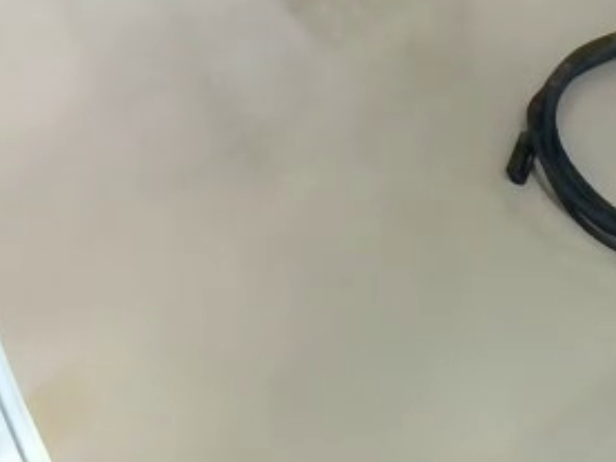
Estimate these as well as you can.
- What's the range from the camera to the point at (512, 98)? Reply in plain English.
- The depth is 518 mm.
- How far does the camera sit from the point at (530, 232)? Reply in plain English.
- Depth: 469 mm.
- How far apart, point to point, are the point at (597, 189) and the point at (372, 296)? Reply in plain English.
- About 154 mm, straight-line.
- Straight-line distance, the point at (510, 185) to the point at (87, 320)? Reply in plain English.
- Just about 280 mm.
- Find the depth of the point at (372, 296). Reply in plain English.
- It's 470 mm away.
